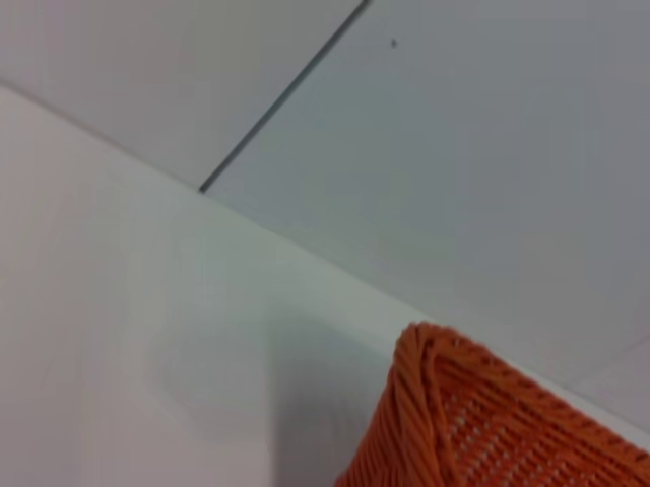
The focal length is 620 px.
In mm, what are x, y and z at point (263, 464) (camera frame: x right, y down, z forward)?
(-23, 92, 263)

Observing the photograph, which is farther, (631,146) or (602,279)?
(602,279)

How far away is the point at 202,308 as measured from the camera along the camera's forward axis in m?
0.298

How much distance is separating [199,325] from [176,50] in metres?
0.135

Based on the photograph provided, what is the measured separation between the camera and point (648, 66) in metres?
0.329

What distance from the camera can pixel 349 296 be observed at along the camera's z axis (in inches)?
15.91

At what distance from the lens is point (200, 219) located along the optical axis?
344 mm

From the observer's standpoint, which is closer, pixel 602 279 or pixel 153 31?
pixel 153 31

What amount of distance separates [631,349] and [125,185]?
1.369 feet

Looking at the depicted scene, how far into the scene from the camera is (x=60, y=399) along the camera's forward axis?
0.218m

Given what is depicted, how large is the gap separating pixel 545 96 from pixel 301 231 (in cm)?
16.3

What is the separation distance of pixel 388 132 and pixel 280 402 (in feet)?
0.522

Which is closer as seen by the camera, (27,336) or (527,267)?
(27,336)

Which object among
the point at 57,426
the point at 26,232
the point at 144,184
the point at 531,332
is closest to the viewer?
the point at 57,426

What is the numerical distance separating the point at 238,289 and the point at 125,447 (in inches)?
4.61

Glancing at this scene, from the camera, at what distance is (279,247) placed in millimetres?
384

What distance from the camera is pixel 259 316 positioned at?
1.066 ft

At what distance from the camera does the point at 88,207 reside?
0.948 feet

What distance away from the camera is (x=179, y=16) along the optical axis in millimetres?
294

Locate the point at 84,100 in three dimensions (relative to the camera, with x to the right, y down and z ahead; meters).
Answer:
(-0.117, -0.073, 0.314)

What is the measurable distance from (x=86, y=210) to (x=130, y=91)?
0.070 m

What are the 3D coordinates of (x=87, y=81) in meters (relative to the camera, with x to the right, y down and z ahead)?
(-0.115, -0.082, 0.311)

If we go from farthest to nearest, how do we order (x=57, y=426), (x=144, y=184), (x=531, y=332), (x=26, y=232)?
(x=531, y=332) → (x=144, y=184) → (x=26, y=232) → (x=57, y=426)
